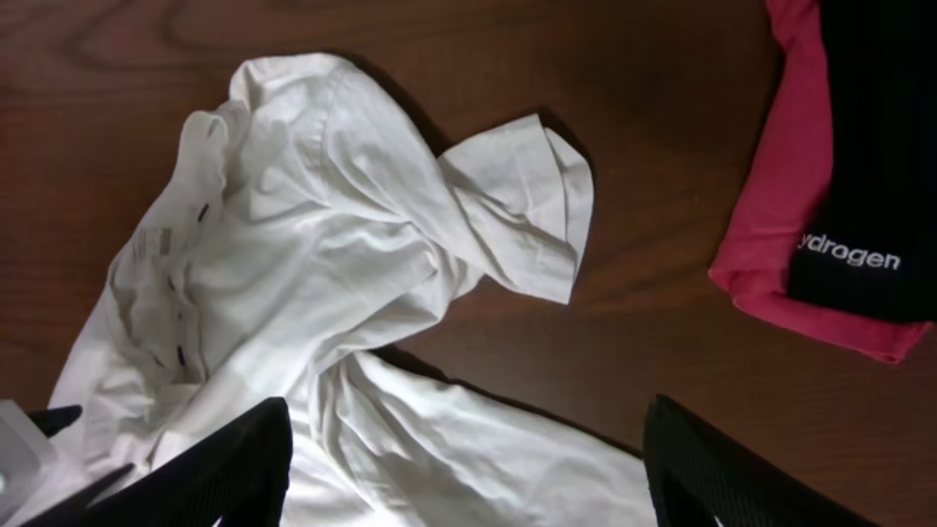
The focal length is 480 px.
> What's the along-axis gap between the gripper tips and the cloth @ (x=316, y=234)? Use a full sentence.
The axial distance from the jaws to the cloth @ (x=316, y=234) is 23.3 centimeters.
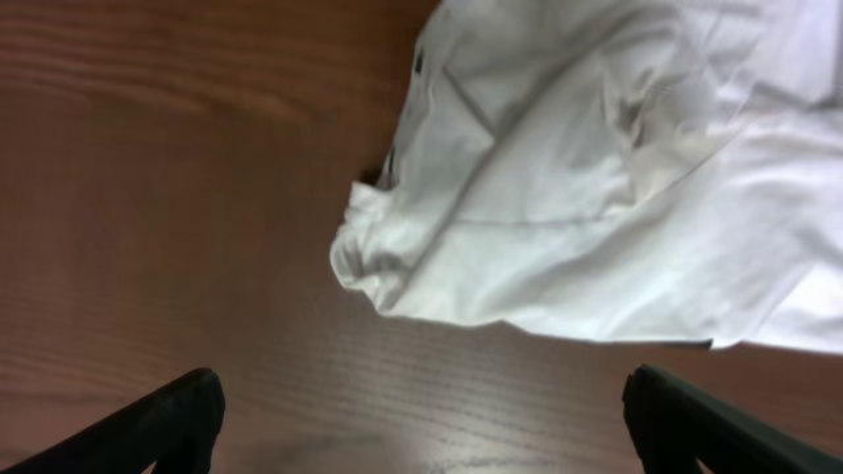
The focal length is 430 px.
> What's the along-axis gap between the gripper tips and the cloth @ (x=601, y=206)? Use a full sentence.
The axial distance from the jaws to the cloth @ (x=601, y=206) is 14.8 centimeters.
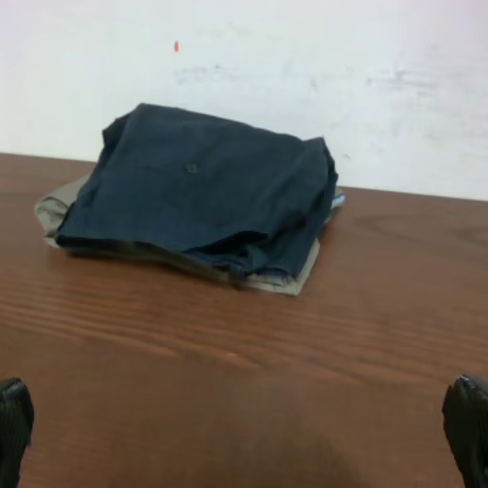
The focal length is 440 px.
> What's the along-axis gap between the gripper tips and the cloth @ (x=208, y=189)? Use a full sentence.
The axial distance from the jaws to the cloth @ (x=208, y=189) is 34.1 centimeters.
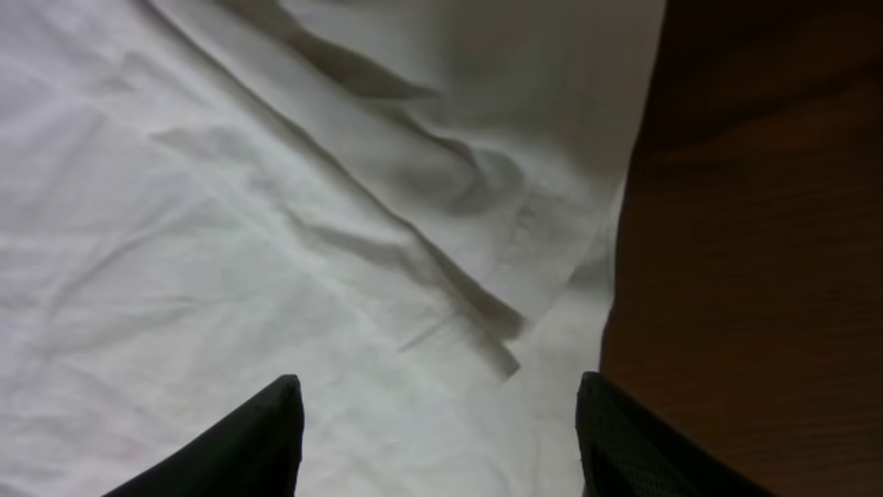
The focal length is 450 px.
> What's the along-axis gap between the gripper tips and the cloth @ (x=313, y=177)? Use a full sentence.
The axial distance from the jaws to the cloth @ (x=313, y=177) is 8.4 centimeters.
